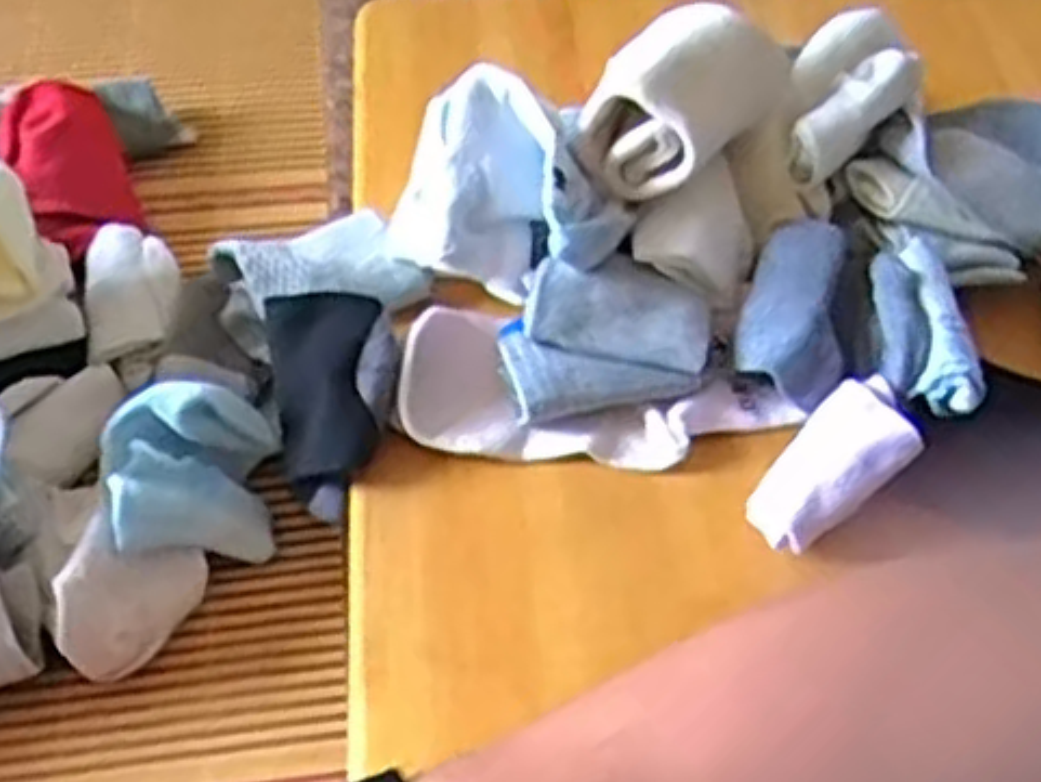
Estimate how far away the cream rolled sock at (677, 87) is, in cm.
58.3
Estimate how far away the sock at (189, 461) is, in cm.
54.8
